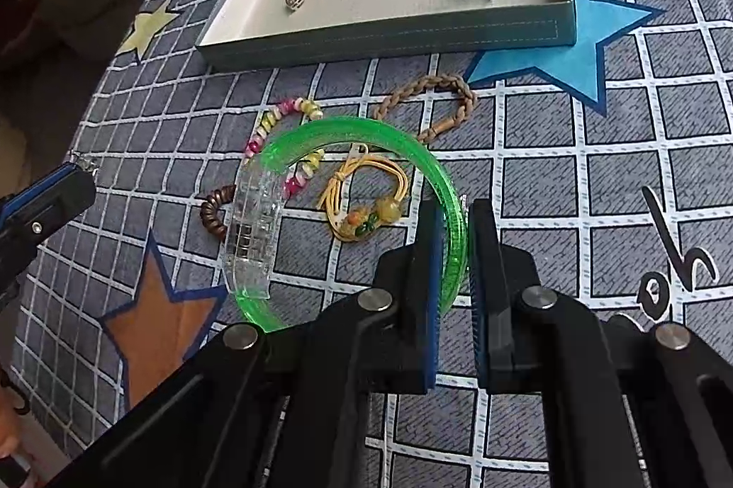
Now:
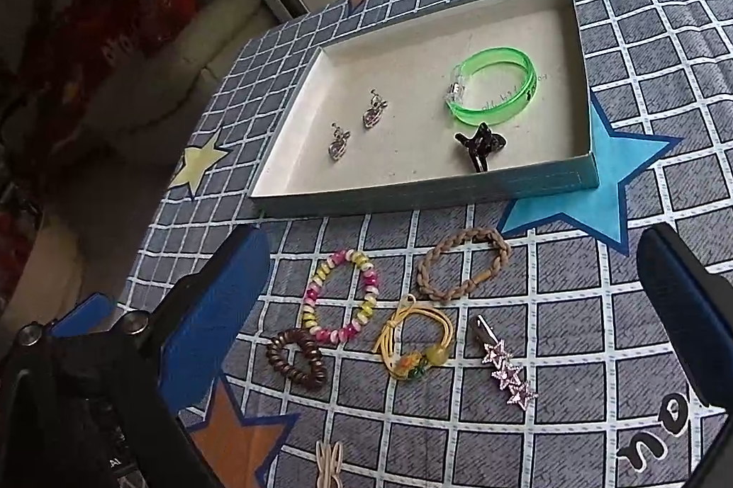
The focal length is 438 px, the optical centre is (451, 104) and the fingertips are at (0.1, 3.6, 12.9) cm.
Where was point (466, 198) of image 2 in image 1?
[429, 46]
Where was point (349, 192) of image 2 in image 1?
[305, 33]
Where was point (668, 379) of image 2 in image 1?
[648, 255]
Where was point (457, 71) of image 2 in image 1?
out of view
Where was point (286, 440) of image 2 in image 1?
[216, 317]
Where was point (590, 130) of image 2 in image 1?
out of view
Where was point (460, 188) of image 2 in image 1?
[424, 31]
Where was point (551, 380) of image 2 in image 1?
[518, 246]
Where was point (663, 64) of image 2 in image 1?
out of view
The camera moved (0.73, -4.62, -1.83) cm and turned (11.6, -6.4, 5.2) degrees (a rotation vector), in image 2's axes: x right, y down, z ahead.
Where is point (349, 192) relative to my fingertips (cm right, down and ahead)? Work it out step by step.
In image 1: (305, 33)
Lens distortion: too large to triangulate
Estimated depth ~ 31.1 cm
Right of the camera ~ -7.4 cm
Down from the camera ~ 6.4 cm
Offset = (right, down, depth) - fingertips = (-7.4, 6.4, 31.1) - (0.1, 3.6, 12.9) = (-7.5, 2.8, 18.2) cm
Would closing now pinch that exact spot? no
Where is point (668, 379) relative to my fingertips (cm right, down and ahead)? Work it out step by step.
In image 1: (648, 255)
Lens distortion: too large to triangulate
Estimated depth ~ 17.0 cm
Right of the camera ~ 11.1 cm
Down from the camera ~ 14.1 cm
Offset = (right, down, depth) - fingertips = (11.1, 14.1, 17.0) - (0.1, 3.6, 12.9) = (11.0, 10.5, 4.1) cm
Would closing now pinch that exact spot? no
